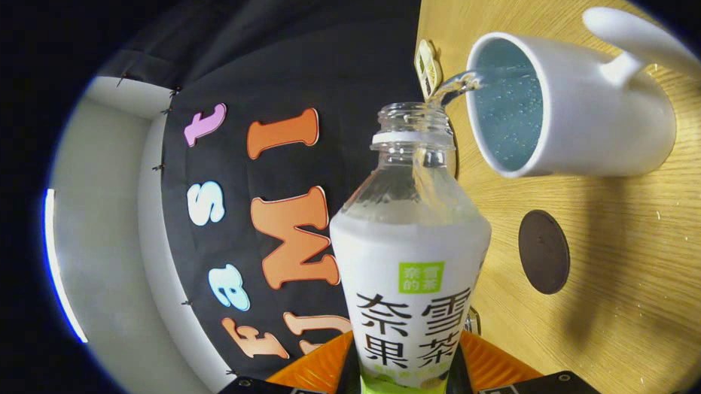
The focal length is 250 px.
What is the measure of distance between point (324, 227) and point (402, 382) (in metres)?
0.729

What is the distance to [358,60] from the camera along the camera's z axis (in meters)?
0.840

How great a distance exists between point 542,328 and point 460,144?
0.448 metres

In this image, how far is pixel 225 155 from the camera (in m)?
0.940

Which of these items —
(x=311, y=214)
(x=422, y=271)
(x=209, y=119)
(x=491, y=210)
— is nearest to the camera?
(x=422, y=271)

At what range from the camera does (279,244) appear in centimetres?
84.7

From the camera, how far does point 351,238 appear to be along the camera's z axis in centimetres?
7.7

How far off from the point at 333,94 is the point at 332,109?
7.5cm

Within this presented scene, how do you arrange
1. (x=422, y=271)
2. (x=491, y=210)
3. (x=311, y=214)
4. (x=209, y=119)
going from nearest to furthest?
(x=422, y=271) < (x=491, y=210) < (x=311, y=214) < (x=209, y=119)

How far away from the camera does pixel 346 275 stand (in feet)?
0.280

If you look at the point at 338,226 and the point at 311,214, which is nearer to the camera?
the point at 338,226

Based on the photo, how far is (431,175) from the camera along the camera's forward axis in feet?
0.273

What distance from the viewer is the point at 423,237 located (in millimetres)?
69

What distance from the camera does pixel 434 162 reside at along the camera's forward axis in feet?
0.281

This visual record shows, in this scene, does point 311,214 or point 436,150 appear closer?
point 436,150

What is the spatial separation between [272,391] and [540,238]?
0.328m

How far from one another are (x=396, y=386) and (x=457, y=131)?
542mm

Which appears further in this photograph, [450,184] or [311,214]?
[311,214]

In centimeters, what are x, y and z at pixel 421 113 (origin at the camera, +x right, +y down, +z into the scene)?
(2.5, -3.7, 8.5)

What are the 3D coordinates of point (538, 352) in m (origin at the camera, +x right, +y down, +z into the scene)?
(0.287, 0.283, 0.227)

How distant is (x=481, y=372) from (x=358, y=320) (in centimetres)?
6.2

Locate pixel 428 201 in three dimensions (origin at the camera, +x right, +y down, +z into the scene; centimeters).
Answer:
(2.5, 0.1, 7.7)

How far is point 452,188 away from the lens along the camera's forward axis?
3.23 inches
